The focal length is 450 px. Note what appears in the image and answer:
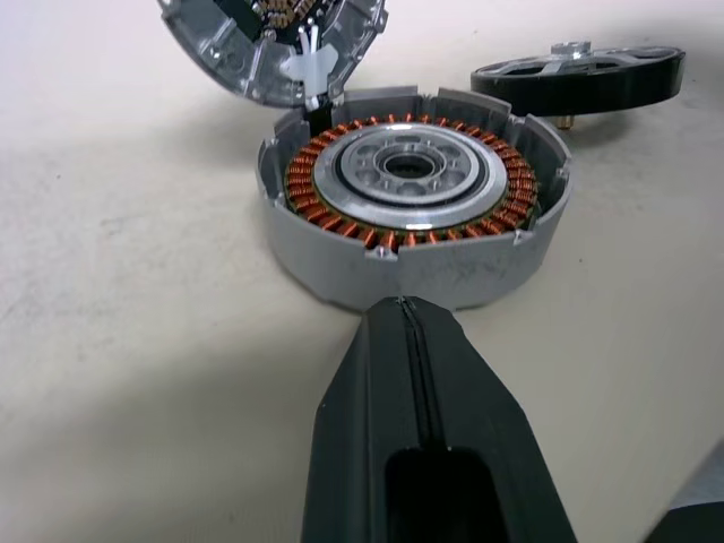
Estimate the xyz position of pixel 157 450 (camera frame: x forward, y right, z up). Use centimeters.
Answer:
(10.3, -4.7, -4.1)

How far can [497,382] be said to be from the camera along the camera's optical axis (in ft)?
0.232

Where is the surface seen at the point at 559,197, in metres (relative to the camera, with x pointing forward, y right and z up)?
(0.127, 0.056, 0.022)

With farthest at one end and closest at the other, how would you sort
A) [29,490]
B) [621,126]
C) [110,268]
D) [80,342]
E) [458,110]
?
[621,126], [458,110], [110,268], [80,342], [29,490]

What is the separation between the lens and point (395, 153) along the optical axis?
147 mm

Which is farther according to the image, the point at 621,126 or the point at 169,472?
the point at 621,126

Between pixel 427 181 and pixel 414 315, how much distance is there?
5.8 cm

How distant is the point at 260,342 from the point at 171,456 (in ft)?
0.116

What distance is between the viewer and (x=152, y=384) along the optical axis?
0.115 meters

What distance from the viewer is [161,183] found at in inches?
7.03

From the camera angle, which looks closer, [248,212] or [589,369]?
[589,369]

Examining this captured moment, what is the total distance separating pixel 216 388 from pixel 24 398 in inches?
1.95

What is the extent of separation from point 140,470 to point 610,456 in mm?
106

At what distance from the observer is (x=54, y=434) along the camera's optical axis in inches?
4.19

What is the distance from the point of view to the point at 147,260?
0.147m

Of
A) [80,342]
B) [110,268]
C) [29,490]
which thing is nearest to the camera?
[29,490]

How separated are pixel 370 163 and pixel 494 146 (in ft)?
0.144

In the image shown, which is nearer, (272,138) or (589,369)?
(589,369)

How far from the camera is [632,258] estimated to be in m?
0.142

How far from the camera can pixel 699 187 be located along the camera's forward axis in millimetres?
169

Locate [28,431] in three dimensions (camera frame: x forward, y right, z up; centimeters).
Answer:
(10.7, -8.0, -3.8)

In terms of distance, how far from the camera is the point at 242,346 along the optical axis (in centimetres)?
12.3

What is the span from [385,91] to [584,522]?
149 mm
